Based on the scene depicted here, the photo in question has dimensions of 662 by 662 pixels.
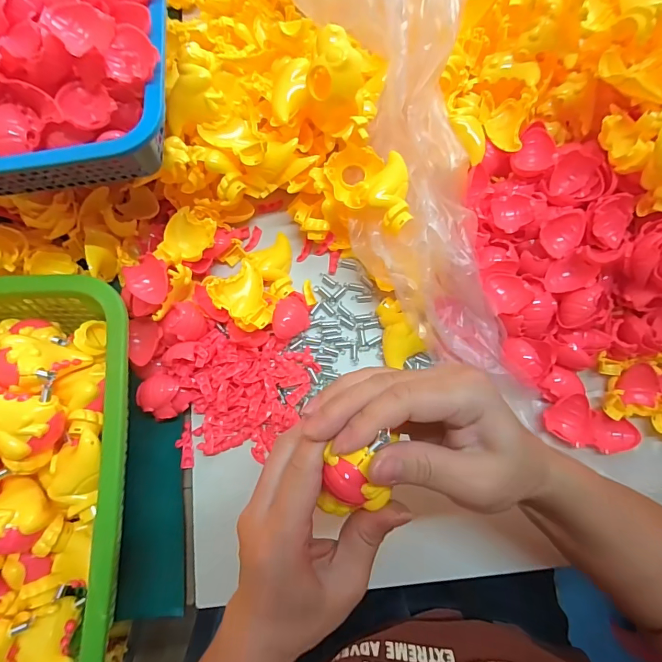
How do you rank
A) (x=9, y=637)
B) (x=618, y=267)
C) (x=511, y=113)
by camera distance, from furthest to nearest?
(x=511, y=113) → (x=618, y=267) → (x=9, y=637)

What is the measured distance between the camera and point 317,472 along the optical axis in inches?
7.87

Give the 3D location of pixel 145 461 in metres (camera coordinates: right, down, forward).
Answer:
(-0.182, 0.128, 0.384)

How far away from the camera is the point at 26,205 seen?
1.223 ft

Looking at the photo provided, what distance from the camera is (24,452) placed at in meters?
0.297

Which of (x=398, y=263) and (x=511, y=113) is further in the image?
(x=511, y=113)

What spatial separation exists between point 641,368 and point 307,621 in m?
0.373

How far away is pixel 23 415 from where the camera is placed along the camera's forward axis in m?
0.294

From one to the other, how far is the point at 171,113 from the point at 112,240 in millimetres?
143

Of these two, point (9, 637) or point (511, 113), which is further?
point (511, 113)

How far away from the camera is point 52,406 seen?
0.999 ft

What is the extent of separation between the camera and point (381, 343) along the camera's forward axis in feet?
1.339

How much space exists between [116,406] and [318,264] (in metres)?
0.237

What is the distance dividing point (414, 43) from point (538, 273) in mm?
241

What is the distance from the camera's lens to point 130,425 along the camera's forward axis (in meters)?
0.389

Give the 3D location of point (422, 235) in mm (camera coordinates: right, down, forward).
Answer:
(80, -83, 340)

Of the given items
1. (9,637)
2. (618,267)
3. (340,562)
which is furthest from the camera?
(618,267)

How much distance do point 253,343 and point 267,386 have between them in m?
0.044

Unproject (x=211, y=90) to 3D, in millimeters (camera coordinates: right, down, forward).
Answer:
(-110, -220, 360)

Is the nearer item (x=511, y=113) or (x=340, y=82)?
(x=340, y=82)

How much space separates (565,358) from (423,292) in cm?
15.4

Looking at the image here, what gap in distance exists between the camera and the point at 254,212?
1.421 feet

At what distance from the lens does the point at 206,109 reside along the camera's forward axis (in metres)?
0.370
